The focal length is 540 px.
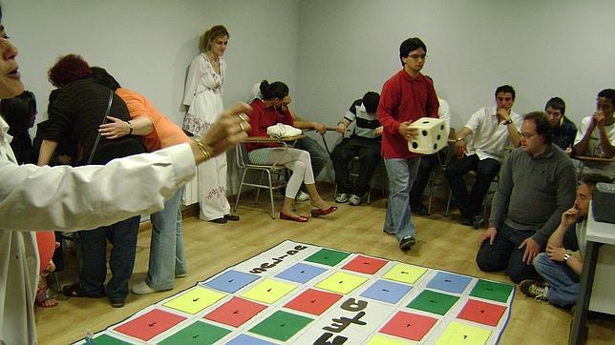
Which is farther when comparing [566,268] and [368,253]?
[368,253]

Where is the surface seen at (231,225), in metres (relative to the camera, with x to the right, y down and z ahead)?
(-0.62, 0.43, 4.39)

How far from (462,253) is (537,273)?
26.3 inches

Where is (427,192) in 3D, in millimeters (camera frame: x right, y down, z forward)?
(1244, 213, 5586)

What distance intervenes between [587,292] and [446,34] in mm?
3505

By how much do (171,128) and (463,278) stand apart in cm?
201

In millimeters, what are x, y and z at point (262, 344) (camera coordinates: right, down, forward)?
(-209, 794, 2480)

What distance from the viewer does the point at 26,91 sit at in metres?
2.97

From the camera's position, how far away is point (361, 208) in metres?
5.11

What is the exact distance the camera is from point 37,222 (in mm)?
858

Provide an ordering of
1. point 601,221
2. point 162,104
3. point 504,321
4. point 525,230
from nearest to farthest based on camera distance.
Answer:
1. point 601,221
2. point 504,321
3. point 525,230
4. point 162,104

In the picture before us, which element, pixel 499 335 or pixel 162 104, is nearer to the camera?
pixel 499 335

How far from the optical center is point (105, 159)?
2.74m

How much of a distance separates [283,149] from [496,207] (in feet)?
6.15

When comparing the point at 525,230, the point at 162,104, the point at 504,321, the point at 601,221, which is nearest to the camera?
the point at 601,221

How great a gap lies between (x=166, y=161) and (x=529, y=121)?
2.83 meters

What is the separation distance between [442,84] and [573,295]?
9.60ft

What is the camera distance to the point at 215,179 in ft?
14.6

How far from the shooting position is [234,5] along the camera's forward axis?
193 inches

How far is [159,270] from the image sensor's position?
3010 millimetres

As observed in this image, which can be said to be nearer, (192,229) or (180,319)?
(180,319)

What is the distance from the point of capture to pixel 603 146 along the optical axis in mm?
4324

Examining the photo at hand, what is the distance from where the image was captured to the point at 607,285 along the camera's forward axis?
251 centimetres
